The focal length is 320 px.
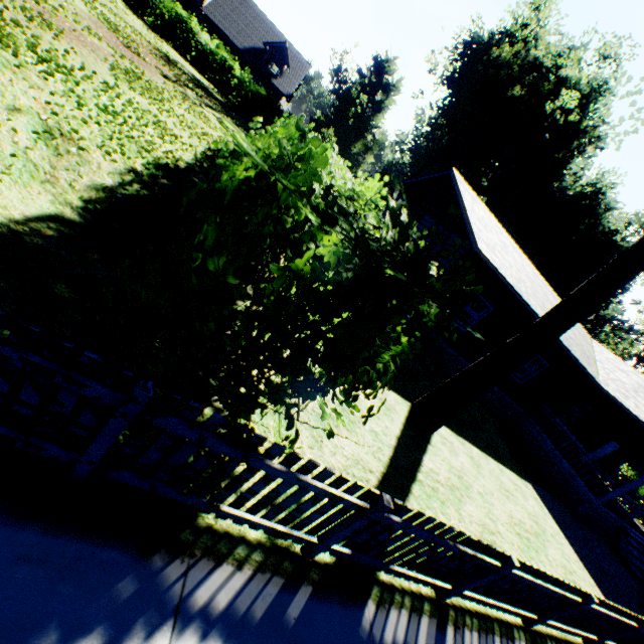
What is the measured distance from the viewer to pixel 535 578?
15.4 feet

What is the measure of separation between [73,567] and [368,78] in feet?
254

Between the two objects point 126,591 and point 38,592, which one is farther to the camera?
point 126,591

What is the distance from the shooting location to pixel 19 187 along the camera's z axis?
4.52 meters

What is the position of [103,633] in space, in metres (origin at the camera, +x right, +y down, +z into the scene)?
(-1.45, 2.07, 2.14)

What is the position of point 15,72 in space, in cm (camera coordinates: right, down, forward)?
(-496, -403, 521)

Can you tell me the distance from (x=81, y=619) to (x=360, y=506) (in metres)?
2.27

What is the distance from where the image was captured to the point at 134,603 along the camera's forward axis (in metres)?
2.34

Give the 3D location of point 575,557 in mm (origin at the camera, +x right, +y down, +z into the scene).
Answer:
(7804, 7277, 9930)

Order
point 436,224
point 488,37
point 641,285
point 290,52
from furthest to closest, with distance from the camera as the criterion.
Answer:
point 641,285, point 290,52, point 488,37, point 436,224

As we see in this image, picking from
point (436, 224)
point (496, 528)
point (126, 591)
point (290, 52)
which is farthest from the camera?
point (290, 52)

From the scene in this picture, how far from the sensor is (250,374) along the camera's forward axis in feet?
7.39

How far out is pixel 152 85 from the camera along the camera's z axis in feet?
34.5

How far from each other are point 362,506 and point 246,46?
140 ft

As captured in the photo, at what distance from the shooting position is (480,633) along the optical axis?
461 centimetres

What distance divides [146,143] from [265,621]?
8.24 meters

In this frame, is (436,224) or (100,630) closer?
(100,630)

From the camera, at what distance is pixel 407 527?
11.6 feet

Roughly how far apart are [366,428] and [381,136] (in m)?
84.9

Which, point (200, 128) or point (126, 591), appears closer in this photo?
point (126, 591)

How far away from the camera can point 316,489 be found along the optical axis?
9.87 ft

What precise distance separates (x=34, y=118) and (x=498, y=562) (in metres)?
9.44

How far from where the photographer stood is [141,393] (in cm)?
218
